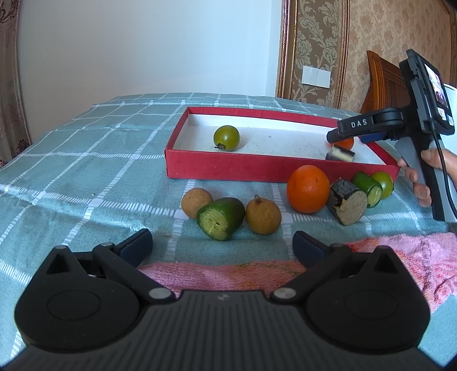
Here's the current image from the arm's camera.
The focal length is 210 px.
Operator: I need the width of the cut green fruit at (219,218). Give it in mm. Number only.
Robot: 27
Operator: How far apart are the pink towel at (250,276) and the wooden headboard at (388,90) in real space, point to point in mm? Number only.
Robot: 1387
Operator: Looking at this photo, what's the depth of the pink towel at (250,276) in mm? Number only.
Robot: 114
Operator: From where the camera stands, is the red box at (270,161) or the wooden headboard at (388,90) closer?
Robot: red box
